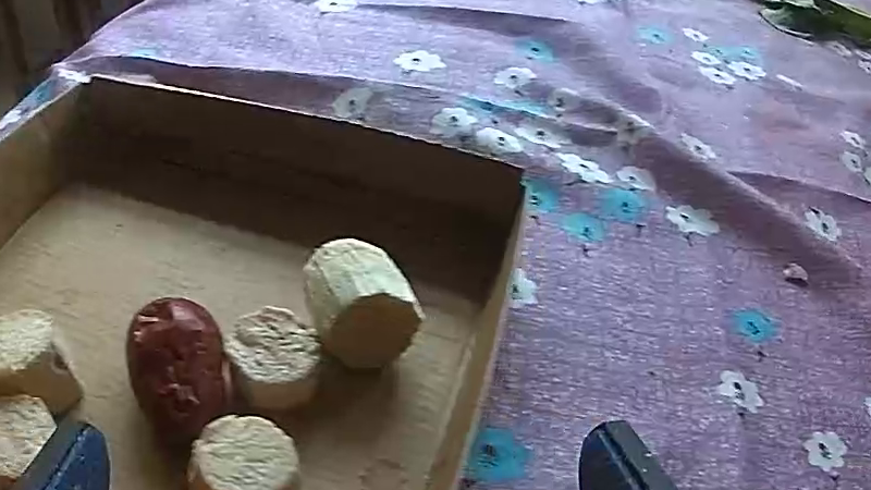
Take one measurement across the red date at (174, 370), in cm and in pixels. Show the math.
True size ~ 2.9 cm
Edge pixels: (130, 378), (226, 362)
Size in pixels = sqrt((226 - 130)**2 + (378 - 362)**2) = 97 px
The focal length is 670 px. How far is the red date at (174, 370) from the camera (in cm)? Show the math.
Distance from the camera = focal length * true size / size in pixels = 670 * 2.9 / 97 = 20.0 cm
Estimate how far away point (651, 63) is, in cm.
37.8
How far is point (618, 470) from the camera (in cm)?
9.4
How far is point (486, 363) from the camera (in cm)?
18.4
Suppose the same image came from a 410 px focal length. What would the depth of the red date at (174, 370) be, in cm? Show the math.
Distance from the camera = focal length * true size / size in pixels = 410 * 2.9 / 97 = 12.3 cm
